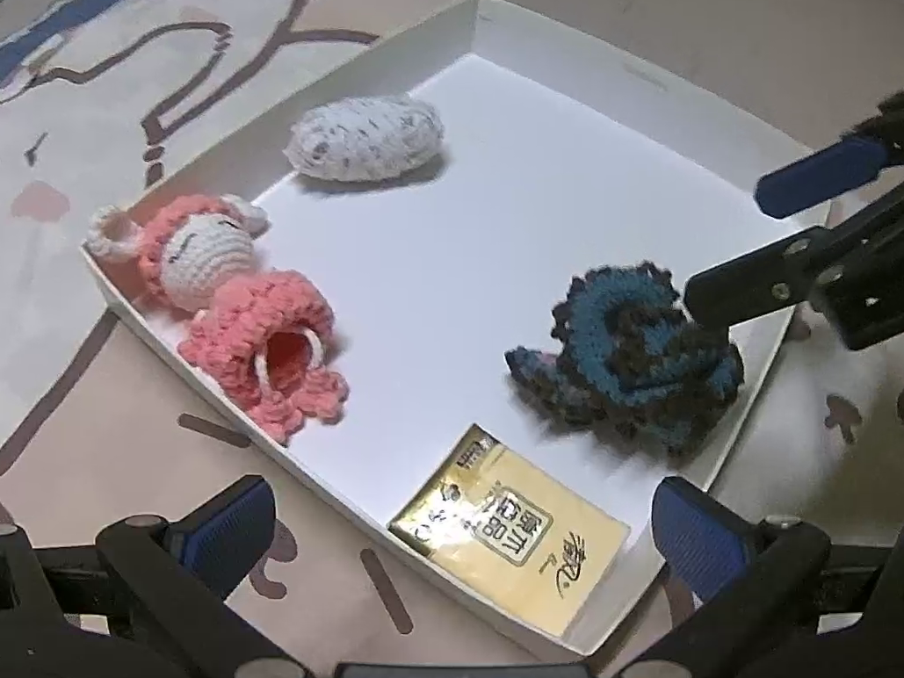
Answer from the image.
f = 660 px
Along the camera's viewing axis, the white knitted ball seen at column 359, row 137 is 33 cm out.
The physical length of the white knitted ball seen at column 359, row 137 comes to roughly 8 cm.
